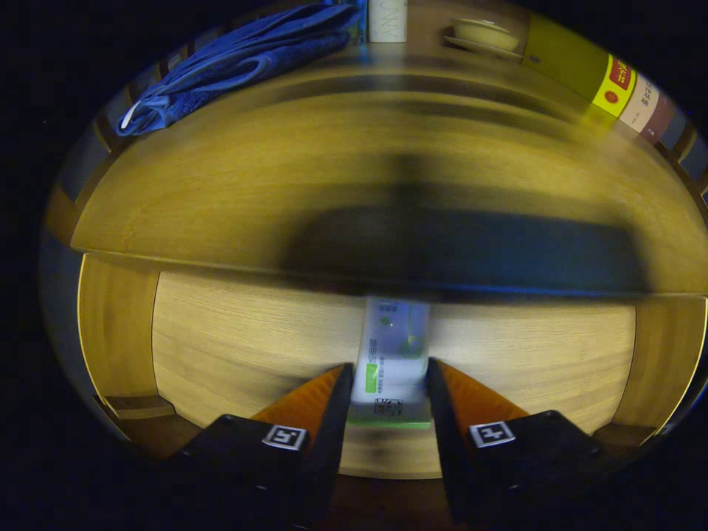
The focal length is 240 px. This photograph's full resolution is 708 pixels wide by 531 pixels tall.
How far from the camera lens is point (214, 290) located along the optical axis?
189mm

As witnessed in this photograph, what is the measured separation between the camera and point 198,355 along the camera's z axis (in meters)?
0.189

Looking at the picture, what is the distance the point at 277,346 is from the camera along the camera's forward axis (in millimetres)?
172

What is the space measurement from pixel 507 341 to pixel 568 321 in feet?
0.200

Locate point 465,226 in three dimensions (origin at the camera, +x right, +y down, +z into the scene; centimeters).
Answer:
(7.7, -3.2, 15.4)

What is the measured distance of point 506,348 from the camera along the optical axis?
14.1 centimetres

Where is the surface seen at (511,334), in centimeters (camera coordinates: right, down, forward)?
(11.2, 5.7, 14.1)

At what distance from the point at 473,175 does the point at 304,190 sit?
13.1cm

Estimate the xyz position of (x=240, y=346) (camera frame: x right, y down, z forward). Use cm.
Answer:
(-9.9, 7.7, 17.9)

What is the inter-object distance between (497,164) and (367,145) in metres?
0.105

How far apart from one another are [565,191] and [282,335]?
10.57 inches

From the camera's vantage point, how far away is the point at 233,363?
0.180m

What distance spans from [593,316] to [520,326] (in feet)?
0.270

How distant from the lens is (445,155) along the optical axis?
0.159m

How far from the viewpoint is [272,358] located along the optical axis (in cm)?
17.3

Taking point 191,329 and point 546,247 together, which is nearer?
point 546,247

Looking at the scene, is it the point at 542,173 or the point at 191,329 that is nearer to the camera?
the point at 542,173

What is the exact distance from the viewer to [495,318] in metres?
0.145

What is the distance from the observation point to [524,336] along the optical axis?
138mm

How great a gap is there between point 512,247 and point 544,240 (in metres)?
0.031
